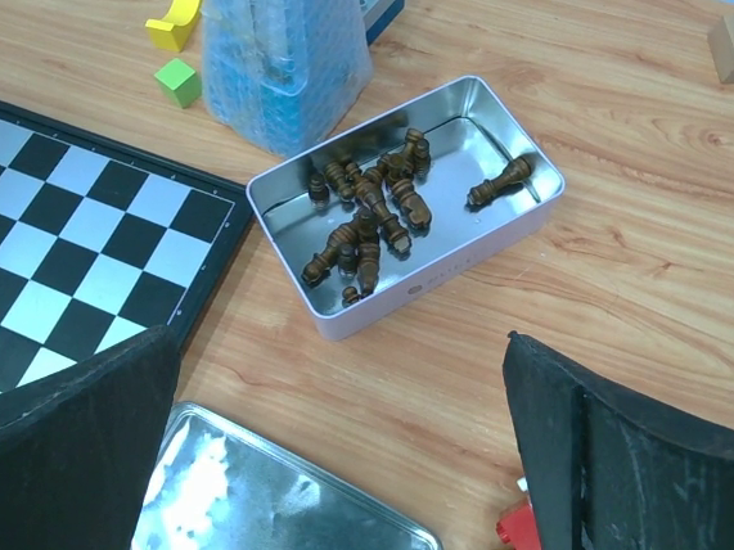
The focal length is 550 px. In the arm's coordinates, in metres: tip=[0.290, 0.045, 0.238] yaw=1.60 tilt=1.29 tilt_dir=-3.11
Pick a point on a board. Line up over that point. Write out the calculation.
Board: pixel (23, 239)
Going straight down, the gripper lands at: (356, 443)
Gap right in the image ≈ -0.238 m
Gap up in the image ≈ 0.138 m
Image right, in the arm's axes = (cos(yaw), sin(yaw)) = (cos(1.60), sin(1.60)) = (-0.029, 1.000)
Image up, in the arm's axes = (-sin(yaw), cos(yaw)) = (-1.000, -0.029)
Move = gap right · image right + gap up · image up = -0.238 · (-0.029, 1.000) + 0.138 · (-1.000, -0.029) = (-0.131, -0.242) m
Goal = tip + move = (0.290, 0.045) + (-0.131, -0.242) = (0.159, -0.197) m
Length of the move = √((-0.131)² + (-0.242)²) = 0.275 m
Lined up to begin with (within 0.02 m)? 0.275 ≥ 0.02, so no
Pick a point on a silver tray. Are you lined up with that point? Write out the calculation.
Silver tray: pixel (255, 521)
Going straight down, the gripper lands at: (356, 443)
Gap right in the image ≈ -0.061 m
Gap up in the image ≈ -0.046 m
Image right, in the arm's axes = (cos(yaw), sin(yaw)) = (cos(1.60), sin(1.60)) = (-0.029, 1.000)
Image up, in the arm's axes = (-sin(yaw), cos(yaw)) = (-1.000, -0.029)
Move = gap right · image right + gap up · image up = -0.061 · (-0.029, 1.000) + (-0.046) · (-1.000, -0.029) = (0.048, -0.060) m
Goal = tip + move = (0.290, 0.045) + (0.048, -0.060) = (0.338, -0.015) m
Length of the move = √(0.048² + (-0.060)²) = 0.077 m
Lined up (within 0.02 m)? 0.077 ≥ 0.02, so no
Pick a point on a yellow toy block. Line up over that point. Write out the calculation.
Yellow toy block: pixel (171, 27)
Going straight down, the gripper lands at: (356, 443)
Gap right in the image ≈ -0.155 m
Gap up in the image ≈ 0.333 m
Image right, in the arm's axes = (cos(yaw), sin(yaw)) = (cos(1.60), sin(1.60)) = (-0.029, 1.000)
Image up, in the arm's axes = (-sin(yaw), cos(yaw)) = (-1.000, -0.029)
Move = gap right · image right + gap up · image up = -0.155 · (-0.029, 1.000) + 0.333 · (-1.000, -0.029) = (-0.329, -0.165) m
Goal = tip + move = (0.290, 0.045) + (-0.329, -0.165) = (-0.039, -0.120) m
Length of the move = √((-0.329)² + (-0.165)²) = 0.368 m
Lined up to begin with (within 0.02 m)? 0.368 ≥ 0.02, so no
